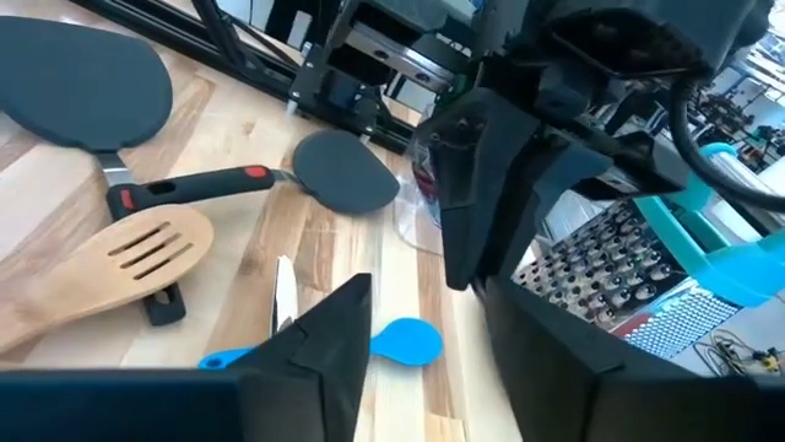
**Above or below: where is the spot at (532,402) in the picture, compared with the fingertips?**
below

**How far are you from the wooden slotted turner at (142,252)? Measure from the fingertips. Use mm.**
244 mm

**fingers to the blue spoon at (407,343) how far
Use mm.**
251 mm

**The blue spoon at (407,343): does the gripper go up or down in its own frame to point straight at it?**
down

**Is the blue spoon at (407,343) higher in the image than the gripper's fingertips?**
no

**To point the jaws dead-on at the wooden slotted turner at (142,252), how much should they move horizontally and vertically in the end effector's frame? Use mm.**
182 mm to the left, 58 mm down

